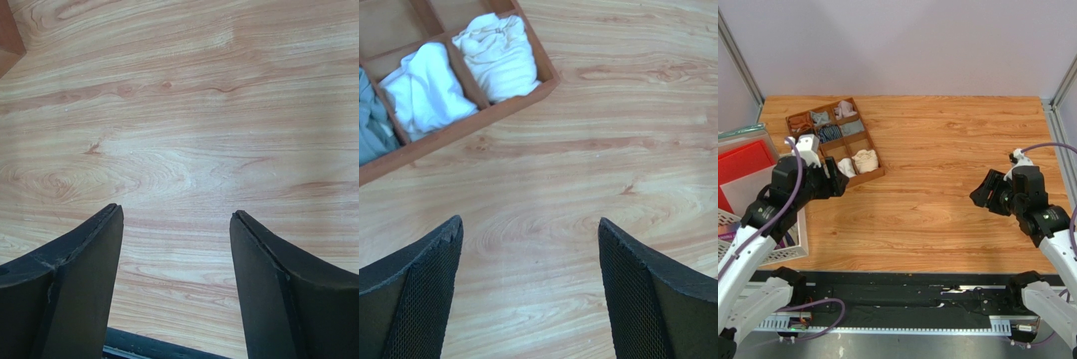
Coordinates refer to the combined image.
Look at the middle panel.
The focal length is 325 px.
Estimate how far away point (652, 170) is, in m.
0.43
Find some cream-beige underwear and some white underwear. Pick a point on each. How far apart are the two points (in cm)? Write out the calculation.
Cream-beige underwear: at (498, 56), depth: about 32.3 cm
White underwear: at (426, 89), depth: about 31.2 cm
Gap across the image: about 7.7 cm
Depth gap = 32.3 - 31.2 = 1.1 cm
Straight-line distance = sqrt(gap across the image^2 + depth gap^2) = sqrt(7.7^2 + 1.1^2) = 7.8 cm
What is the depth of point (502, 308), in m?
0.34
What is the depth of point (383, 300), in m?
0.07
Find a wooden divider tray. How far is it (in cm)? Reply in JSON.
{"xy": [433, 142], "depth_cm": 30.0}
